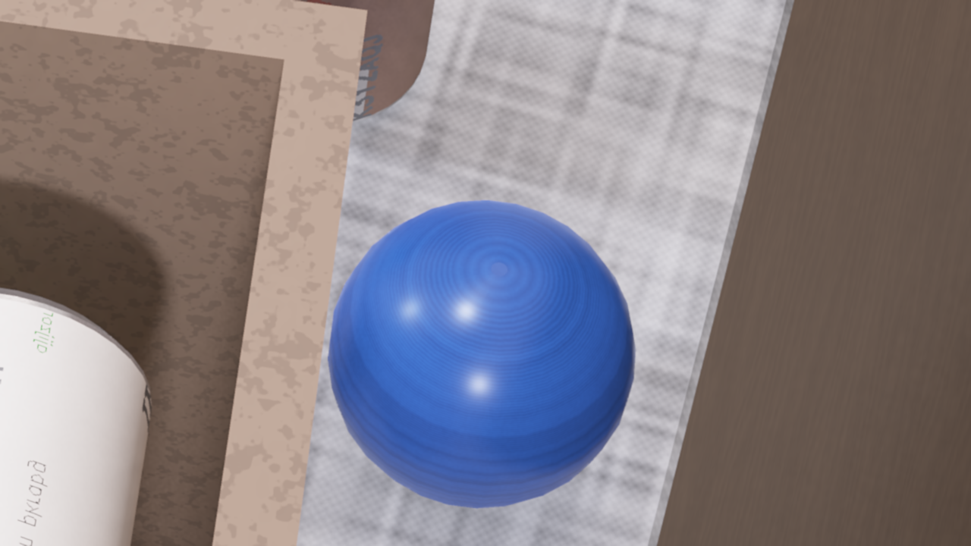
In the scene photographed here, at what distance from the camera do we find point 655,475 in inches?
30.99

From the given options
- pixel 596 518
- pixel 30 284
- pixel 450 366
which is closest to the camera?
pixel 30 284

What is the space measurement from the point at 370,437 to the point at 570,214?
0.338 ft

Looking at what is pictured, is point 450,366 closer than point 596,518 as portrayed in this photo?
Yes

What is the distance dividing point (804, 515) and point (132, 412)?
1.14m

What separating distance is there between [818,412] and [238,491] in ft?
3.99

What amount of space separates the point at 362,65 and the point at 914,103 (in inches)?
41.52

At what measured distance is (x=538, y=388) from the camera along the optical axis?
0.73m

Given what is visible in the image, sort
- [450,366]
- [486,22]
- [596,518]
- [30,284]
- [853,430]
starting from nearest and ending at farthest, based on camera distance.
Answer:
1. [30,284]
2. [450,366]
3. [596,518]
4. [486,22]
5. [853,430]

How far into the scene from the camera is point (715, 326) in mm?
1740

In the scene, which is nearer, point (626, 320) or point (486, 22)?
point (626, 320)

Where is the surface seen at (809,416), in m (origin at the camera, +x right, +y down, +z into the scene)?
(0.159, 0.070, 1.717)

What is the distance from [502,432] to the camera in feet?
2.40

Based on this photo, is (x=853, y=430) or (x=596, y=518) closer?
(x=596, y=518)

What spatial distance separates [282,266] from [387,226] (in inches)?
10.78

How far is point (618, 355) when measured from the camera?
744mm

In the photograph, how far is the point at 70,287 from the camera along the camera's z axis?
626mm

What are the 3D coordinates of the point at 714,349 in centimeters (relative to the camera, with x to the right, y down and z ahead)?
(11.3, 3.8, 173.3)

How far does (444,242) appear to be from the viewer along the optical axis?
73.8cm

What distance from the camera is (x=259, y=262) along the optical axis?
54.3 centimetres

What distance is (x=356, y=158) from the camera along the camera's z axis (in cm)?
82.6

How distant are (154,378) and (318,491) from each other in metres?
0.13

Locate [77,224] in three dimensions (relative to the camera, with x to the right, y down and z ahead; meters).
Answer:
(-0.071, -0.008, 0.610)
